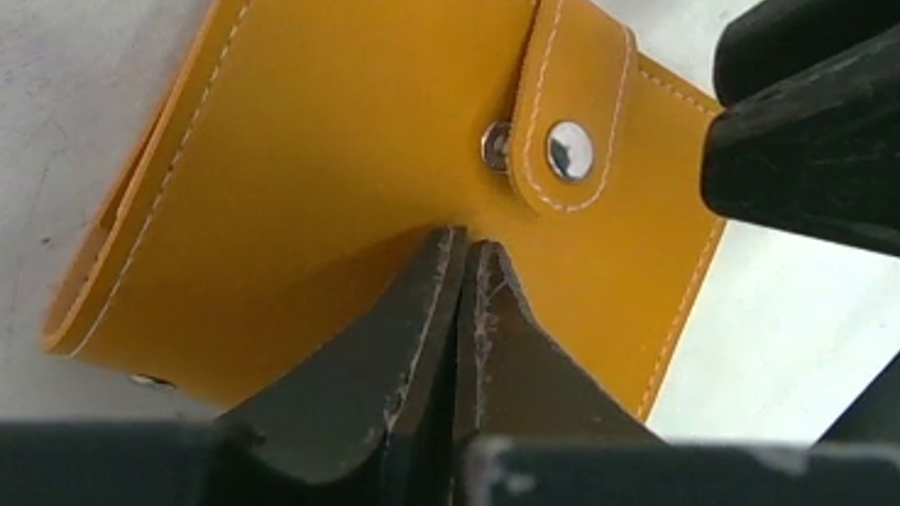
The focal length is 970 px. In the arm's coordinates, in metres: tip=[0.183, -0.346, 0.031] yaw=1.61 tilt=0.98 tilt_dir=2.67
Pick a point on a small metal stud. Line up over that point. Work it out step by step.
Small metal stud: pixel (568, 145)
Where the gripper would land: (408, 244)
Error right in the picture: about 0.016 m
Error up in the picture: about 0.018 m
Picture right, in the arm's axes = (cos(yaw), sin(yaw)) = (cos(1.61), sin(1.61)) = (-0.039, 0.999)
Picture up, in the arm's axes = (-sin(yaw), cos(yaw)) = (-0.999, -0.039)
Move = error right * picture right + error up * picture up = 0.016 * (-0.039, 0.999) + 0.018 * (-0.999, -0.039) = (-0.019, 0.015) m
Goal = tip + move = (0.183, -0.346) + (-0.019, 0.015) = (0.164, -0.331) m
Length of the move = sqrt((-0.019)^2 + 0.015^2) = 0.024 m
Already lined up (within 0.02 m)? 0.024 >= 0.02, so no
